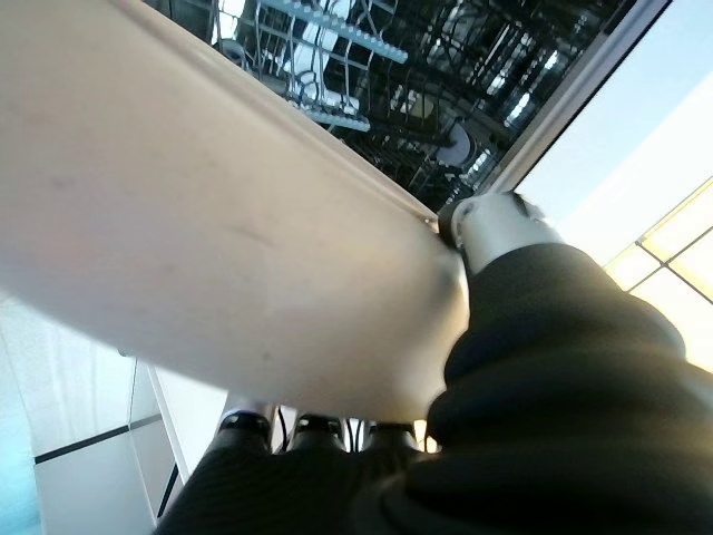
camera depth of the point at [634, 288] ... 66 centimetres
